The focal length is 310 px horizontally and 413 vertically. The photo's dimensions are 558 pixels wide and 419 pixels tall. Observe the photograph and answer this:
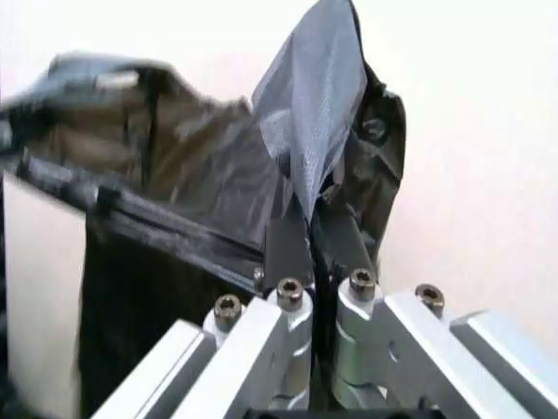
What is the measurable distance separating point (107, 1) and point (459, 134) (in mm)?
541

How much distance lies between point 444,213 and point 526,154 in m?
0.11

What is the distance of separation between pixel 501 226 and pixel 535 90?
140 millimetres

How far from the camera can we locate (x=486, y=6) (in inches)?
14.19

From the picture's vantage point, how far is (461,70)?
0.39 m

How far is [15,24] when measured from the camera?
512 mm

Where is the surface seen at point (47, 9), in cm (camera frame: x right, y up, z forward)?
(-38.6, 24.9, 49.3)

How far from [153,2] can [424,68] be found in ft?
1.30

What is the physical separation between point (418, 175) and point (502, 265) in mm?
164

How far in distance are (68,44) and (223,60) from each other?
11.10 inches

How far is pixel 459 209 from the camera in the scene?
44.2 centimetres

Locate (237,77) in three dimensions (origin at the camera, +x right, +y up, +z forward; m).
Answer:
(-0.064, 0.149, 0.461)

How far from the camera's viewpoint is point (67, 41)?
0.50m

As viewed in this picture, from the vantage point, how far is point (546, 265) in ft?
1.44

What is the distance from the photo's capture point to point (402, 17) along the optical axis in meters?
0.39

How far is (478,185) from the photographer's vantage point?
0.43 metres

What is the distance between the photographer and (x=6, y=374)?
505 millimetres

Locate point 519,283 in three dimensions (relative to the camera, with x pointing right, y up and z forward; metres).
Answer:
(0.356, -0.082, 0.456)

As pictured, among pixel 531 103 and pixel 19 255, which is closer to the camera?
pixel 531 103
